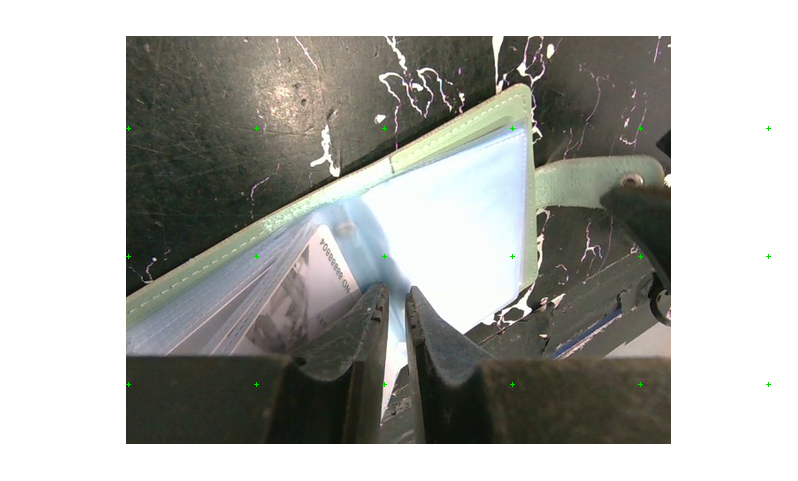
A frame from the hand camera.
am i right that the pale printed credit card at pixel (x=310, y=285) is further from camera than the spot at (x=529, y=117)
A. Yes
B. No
B
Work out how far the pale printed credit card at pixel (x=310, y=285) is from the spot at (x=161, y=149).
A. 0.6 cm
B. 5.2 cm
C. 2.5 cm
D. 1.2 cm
B
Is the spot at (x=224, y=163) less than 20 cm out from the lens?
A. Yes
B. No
A
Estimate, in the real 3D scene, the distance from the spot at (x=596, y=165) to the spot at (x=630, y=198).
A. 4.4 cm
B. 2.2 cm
B
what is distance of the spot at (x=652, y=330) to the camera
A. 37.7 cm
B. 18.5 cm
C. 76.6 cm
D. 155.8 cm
A
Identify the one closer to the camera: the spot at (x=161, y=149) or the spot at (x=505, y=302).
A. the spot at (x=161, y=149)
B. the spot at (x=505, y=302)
A
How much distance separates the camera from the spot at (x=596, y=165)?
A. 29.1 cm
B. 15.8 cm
B
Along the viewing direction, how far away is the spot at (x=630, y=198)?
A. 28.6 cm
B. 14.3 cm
B
